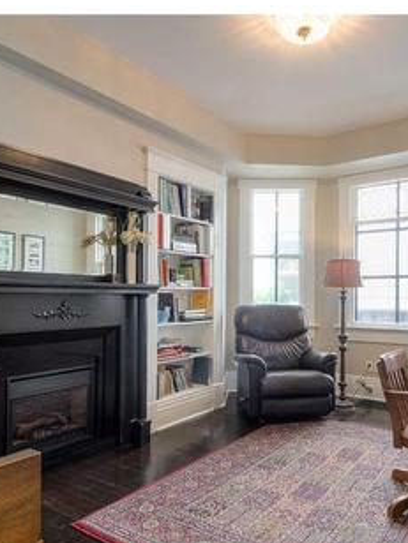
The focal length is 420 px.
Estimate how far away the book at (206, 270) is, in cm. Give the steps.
Edges: (205, 257), (206, 287)
Physical span ≈ 28.7 cm
Span in the image = √((206 - 205)² + (287 - 257)²) = 30 px
Depth = focal length × physical span / span in the image = 420 × 28.7 / 30 = 401.8 cm
